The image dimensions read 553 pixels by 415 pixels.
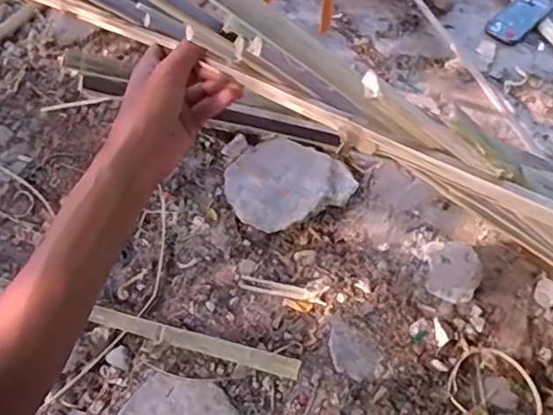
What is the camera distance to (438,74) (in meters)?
1.29

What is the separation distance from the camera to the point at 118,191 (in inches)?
18.65

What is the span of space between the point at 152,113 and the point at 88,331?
606 mm

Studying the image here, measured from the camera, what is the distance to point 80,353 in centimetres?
94.0

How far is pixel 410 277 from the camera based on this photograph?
39.50 inches

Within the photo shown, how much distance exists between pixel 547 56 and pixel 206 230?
0.85 meters

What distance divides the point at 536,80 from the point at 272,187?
0.64 metres

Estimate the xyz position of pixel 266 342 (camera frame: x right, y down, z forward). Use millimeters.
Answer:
(-17, 220, 953)

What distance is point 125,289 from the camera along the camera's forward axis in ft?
3.31

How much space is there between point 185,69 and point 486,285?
703 millimetres

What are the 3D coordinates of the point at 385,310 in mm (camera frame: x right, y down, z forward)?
(180, 170, 968)

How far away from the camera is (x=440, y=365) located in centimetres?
90.9

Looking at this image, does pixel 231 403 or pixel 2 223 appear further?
pixel 2 223

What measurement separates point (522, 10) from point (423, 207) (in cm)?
62.5

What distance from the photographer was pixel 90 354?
94.2 cm

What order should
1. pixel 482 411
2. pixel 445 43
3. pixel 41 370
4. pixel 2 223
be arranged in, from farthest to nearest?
pixel 445 43
pixel 2 223
pixel 482 411
pixel 41 370

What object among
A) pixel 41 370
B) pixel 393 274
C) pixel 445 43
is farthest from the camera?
pixel 445 43

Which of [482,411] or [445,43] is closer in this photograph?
[482,411]

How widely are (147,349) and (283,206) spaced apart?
0.34 meters

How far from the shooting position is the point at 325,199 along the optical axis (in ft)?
3.51

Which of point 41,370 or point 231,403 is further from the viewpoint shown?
point 231,403

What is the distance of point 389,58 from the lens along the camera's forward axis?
1321 millimetres

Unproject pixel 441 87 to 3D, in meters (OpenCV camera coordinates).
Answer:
(0.354, -0.257, 1.265)
